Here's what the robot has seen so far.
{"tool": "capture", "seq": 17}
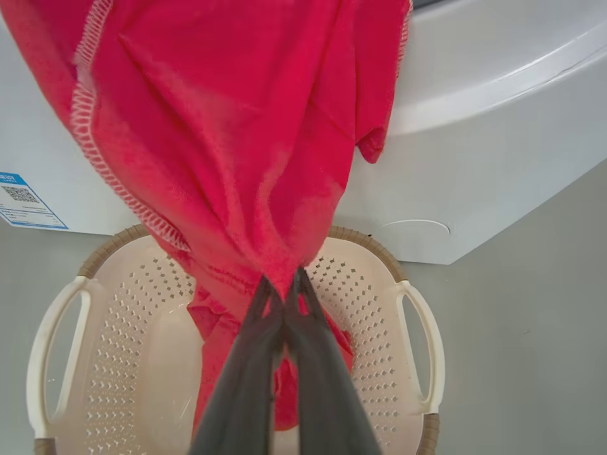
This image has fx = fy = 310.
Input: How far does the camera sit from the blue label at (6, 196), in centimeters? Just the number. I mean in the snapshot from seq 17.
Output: 28
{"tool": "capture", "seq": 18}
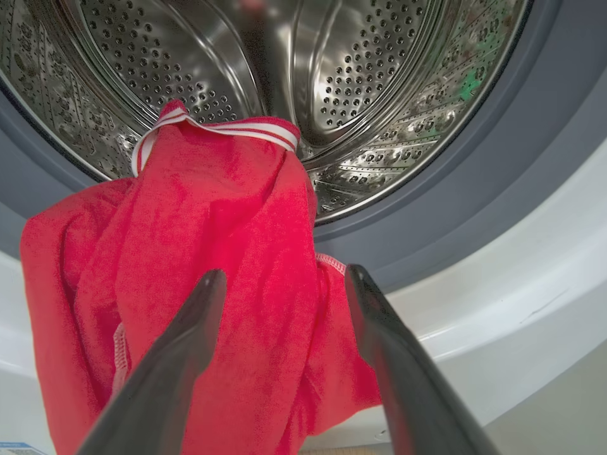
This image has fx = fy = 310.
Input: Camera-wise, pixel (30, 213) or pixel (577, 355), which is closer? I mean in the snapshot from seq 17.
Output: pixel (30, 213)
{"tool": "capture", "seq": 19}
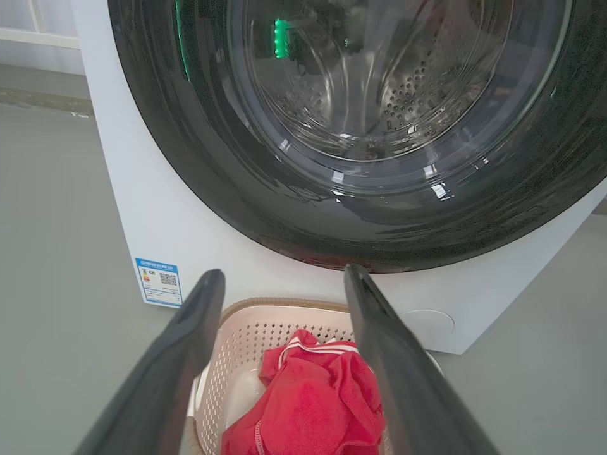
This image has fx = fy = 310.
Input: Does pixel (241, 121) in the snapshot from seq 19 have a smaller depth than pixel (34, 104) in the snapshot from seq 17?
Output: No
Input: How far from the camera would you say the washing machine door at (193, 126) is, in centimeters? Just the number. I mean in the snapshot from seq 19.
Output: 29
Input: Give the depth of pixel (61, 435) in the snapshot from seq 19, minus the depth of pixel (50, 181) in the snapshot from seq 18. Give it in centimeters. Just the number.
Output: 22
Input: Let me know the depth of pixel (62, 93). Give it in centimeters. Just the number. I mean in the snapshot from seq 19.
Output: 86
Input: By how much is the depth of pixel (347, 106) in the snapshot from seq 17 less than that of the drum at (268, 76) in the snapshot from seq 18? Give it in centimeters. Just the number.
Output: 22
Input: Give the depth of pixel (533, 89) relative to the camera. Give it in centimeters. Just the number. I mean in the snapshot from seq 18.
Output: 15
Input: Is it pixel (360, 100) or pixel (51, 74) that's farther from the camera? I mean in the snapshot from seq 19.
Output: pixel (51, 74)
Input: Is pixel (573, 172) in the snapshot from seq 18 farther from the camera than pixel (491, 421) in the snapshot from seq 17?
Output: No
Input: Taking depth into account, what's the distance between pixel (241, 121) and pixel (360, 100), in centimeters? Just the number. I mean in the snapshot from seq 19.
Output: 12
